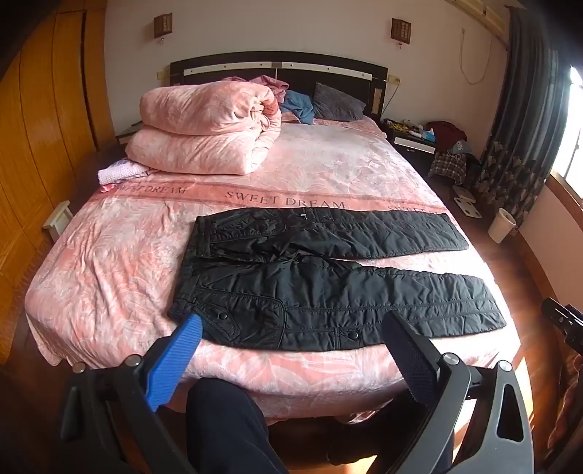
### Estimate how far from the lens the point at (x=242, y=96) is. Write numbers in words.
Twenty-eight inches

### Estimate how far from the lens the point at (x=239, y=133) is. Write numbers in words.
Thirty-three inches

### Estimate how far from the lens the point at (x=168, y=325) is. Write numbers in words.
Sixteen inches

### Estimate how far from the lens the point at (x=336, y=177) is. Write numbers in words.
Thirty-five inches

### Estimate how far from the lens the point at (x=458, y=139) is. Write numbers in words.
Sixty-two inches

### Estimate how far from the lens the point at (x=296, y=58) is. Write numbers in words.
Fifty-five inches

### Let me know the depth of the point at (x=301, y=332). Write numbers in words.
Seventeen inches

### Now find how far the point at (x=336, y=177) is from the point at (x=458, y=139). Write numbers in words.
Seventy-one inches

